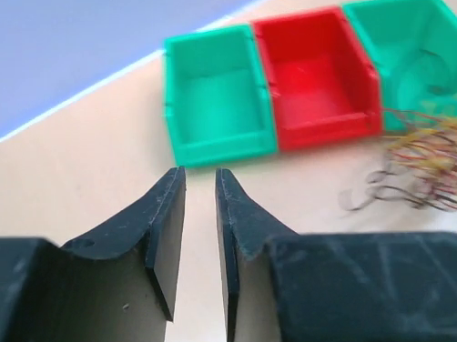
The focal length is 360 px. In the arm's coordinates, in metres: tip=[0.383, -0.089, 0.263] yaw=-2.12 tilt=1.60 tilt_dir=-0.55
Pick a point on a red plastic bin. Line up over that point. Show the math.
Red plastic bin: at (321, 75)
Where the gripper would land: (253, 319)
Error right in the picture: about 0.121 m
Error up in the picture: about 0.306 m
Picture right, in the arm's axes = (cos(yaw), sin(yaw)) = (cos(-2.12), sin(-2.12)) = (-0.522, -0.853)
Picture up, in the arm's axes = (-sin(yaw), cos(yaw)) = (0.853, -0.522)
Move = error right * picture right + error up * picture up = 0.121 * (-0.522, -0.853) + 0.306 * (0.853, -0.522) = (0.198, -0.263) m
New position = tip + move = (0.383, -0.089) + (0.198, -0.263) = (0.581, -0.352) m
Distance to move = sqrt(0.198^2 + (-0.263)^2) = 0.329 m
Lined up already (within 0.02 m)? 0.329 >= 0.02, so no
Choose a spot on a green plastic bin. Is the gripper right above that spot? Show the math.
Green plastic bin: at (218, 107)
Where the gripper would land: (253, 319)
Error right in the picture: about -0.028 m
Error up in the picture: about 0.268 m
Picture right, in the arm's axes = (cos(yaw), sin(yaw)) = (cos(-2.12), sin(-2.12)) = (-0.522, -0.853)
Picture up, in the arm's axes = (-sin(yaw), cos(yaw)) = (0.853, -0.522)
Move = error right * picture right + error up * picture up = -0.028 * (-0.522, -0.853) + 0.268 * (0.853, -0.522) = (0.243, -0.116) m
New position = tip + move = (0.383, -0.089) + (0.243, -0.116) = (0.626, -0.205) m
Distance to move = sqrt(0.243^2 + (-0.116)^2) = 0.269 m
Lined up (within 0.02 m)? 0.269 >= 0.02, so no
